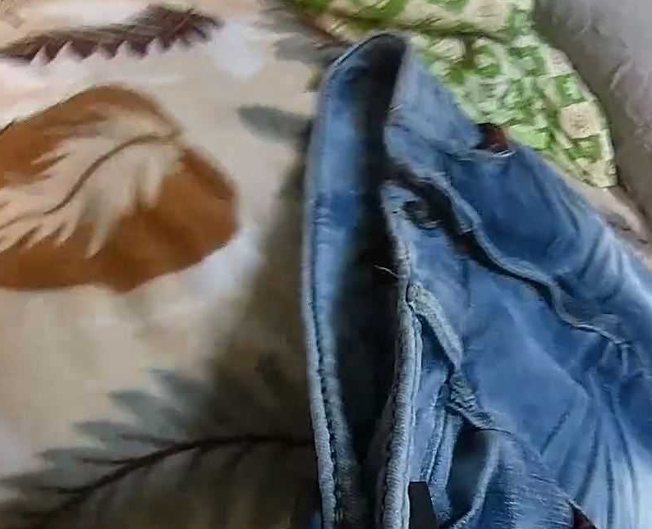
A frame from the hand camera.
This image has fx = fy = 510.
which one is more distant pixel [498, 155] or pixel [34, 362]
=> pixel [498, 155]
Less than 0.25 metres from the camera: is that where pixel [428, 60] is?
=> nope
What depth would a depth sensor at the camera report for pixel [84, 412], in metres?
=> 0.144
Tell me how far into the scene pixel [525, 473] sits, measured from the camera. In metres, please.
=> 0.154
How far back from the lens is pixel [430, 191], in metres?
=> 0.255
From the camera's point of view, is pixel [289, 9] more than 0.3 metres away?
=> yep
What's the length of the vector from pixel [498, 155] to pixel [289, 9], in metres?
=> 0.216
